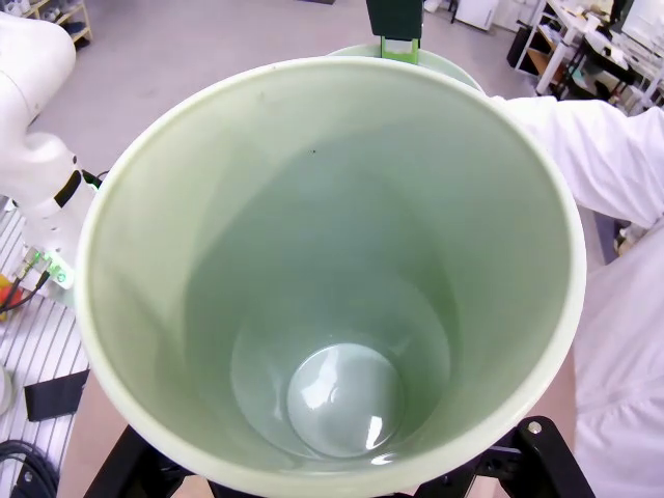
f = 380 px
The image puts the spot at pixel (17, 320) at a depth of 0.5 metres.
Comparing how far the spot at pixel (72, 445) and the spot at pixel (543, 15) are from the camera, the nearer is the spot at pixel (72, 445).
Along the camera's viewing axis, the spot at pixel (616, 23) is 1.9 metres out.
